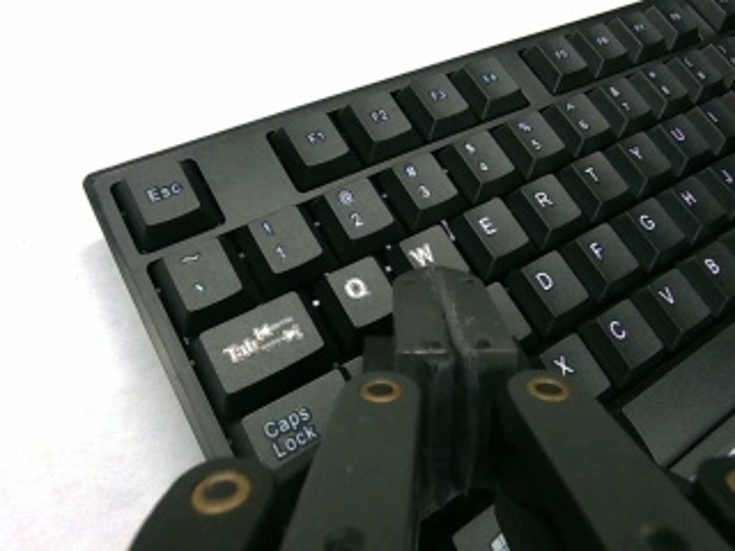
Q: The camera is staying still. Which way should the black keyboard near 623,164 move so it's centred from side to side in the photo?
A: Left
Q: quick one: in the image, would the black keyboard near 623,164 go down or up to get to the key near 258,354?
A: Down
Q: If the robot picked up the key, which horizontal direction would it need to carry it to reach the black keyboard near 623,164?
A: Right
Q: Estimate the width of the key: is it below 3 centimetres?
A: Yep
